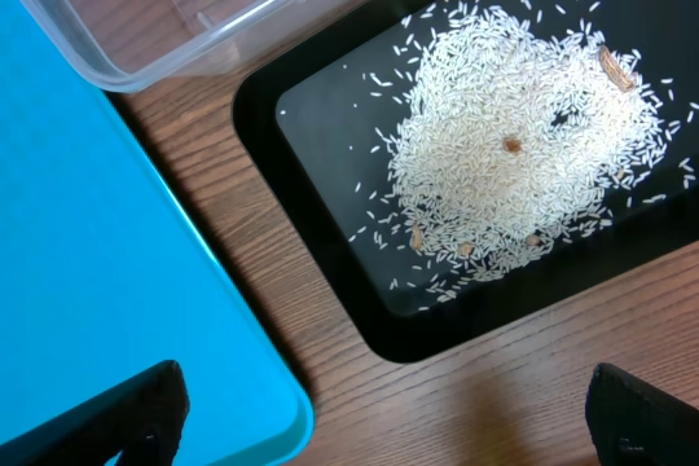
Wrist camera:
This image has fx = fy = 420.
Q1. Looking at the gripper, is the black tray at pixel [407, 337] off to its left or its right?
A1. right

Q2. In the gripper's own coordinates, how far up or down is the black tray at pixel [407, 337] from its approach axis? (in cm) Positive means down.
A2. 11.2

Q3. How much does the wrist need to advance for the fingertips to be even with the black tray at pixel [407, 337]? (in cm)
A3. 15.7

